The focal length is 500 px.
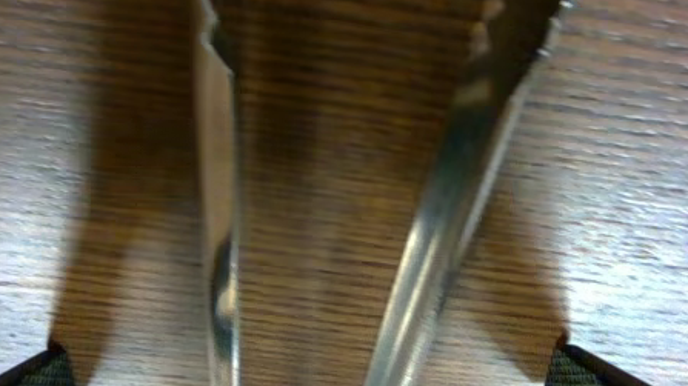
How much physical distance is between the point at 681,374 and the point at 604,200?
4.9 centimetres

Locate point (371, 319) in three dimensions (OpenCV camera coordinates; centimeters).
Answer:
(0.5, 2.3, 9.2)

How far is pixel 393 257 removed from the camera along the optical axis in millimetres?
86

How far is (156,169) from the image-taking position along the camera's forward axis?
76 millimetres

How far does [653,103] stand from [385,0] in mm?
43

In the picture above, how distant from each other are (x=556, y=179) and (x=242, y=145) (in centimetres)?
4.9

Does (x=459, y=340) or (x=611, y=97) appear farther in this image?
(x=459, y=340)

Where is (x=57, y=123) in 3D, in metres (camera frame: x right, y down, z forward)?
(-0.042, -0.010, 0.071)

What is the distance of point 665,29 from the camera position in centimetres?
7.1

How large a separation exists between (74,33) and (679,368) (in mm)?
124

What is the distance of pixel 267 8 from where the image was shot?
6.6 centimetres

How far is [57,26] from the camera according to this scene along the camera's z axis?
0.065 metres

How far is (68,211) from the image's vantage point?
0.257ft

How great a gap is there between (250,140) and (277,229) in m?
0.016

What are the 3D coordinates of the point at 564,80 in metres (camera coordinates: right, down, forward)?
(0.031, -0.016, 0.073)

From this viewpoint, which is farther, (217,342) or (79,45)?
(217,342)

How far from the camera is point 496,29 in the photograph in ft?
0.226

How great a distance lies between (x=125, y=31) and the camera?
0.216 ft

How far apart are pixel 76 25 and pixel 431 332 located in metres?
0.078

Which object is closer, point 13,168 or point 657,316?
point 13,168

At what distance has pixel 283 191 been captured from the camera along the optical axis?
0.079 metres
